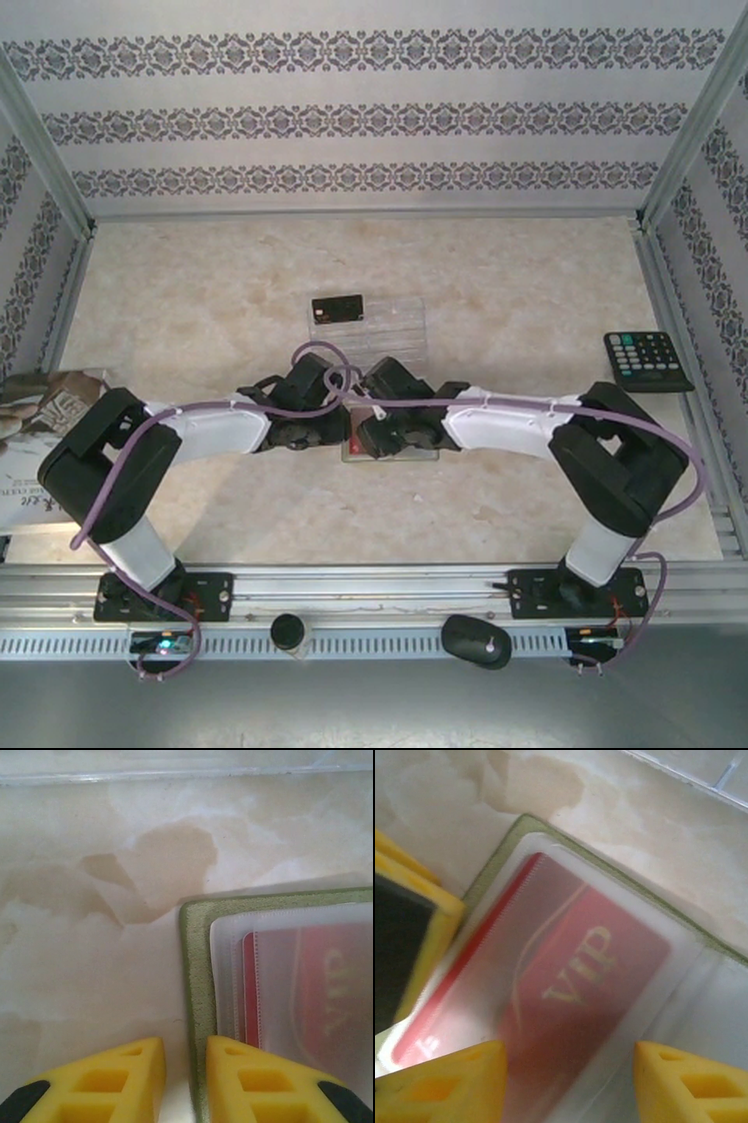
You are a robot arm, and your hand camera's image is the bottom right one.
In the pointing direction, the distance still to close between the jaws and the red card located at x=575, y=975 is 21 millimetres.
